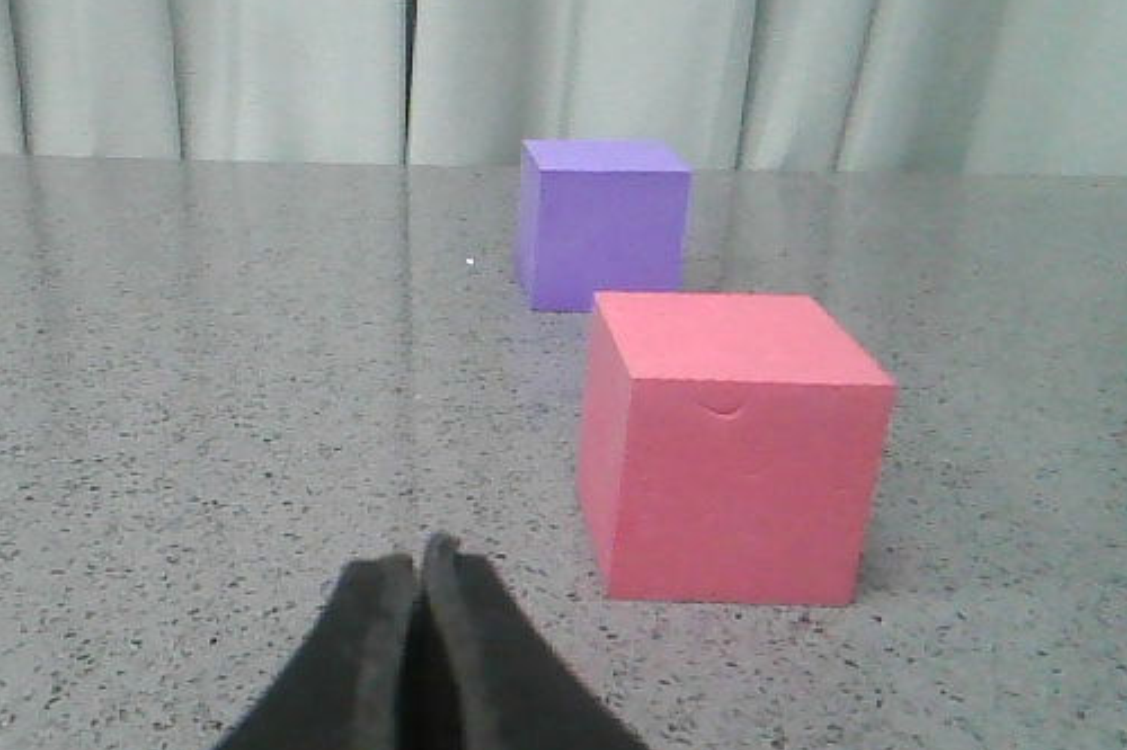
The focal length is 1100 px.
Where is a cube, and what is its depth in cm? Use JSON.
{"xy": [735, 411], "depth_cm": 25.0}
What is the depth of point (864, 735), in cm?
22.9
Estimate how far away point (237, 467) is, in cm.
33.1
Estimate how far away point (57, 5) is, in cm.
66.7
